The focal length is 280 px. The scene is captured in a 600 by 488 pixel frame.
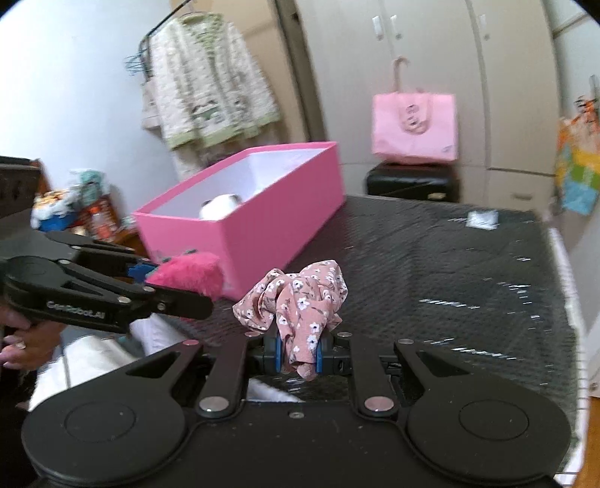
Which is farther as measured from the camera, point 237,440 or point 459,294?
point 459,294

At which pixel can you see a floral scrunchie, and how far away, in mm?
(296, 297), 124 mm

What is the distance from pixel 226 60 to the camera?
101.0 cm

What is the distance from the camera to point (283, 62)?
1.117m

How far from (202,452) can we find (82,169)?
1647mm

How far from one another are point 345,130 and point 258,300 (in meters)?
1.159

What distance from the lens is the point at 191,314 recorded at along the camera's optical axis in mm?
178

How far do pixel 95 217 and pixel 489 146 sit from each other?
1715 millimetres

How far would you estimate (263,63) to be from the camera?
1.157 meters

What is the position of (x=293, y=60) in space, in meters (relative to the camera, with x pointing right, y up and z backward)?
(-0.011, 0.997, -1.138)

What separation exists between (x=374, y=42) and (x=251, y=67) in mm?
572

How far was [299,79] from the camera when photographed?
1201 millimetres

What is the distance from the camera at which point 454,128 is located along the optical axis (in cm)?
78.9

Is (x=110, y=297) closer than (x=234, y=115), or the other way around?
(x=110, y=297)

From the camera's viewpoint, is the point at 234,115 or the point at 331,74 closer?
the point at 331,74

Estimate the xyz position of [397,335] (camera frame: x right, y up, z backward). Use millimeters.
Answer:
(93, -68, -238)

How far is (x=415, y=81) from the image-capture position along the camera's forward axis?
0.851m

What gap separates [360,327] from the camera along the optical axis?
25.7 centimetres
